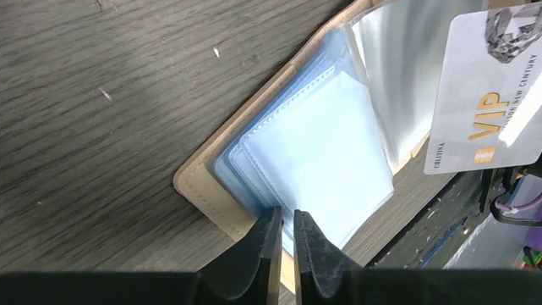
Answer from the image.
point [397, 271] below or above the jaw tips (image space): Below.
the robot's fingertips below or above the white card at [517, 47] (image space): Below.
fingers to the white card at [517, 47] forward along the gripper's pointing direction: 3 centimeters.
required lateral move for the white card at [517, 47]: Right.
